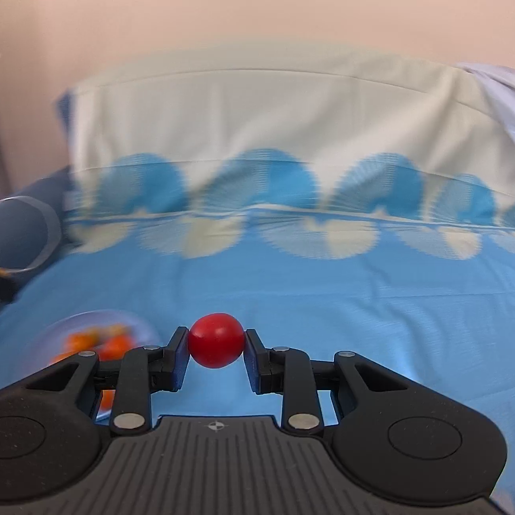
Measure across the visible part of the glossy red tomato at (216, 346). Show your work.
Real size ≈ 2.5 cm
Edges: (216, 313), (216, 367)
Apparent size = 367 − 313 = 54 px
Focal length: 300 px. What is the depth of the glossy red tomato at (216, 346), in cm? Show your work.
Depth = focal length × real size / apparent size = 300 × 2.5 / 54 = 13.9 cm
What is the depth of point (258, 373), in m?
0.095
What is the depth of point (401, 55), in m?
0.482
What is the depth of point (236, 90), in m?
0.574
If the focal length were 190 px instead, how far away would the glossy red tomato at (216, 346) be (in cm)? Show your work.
Depth = focal length × real size / apparent size = 190 × 2.5 / 54 = 8.8 cm
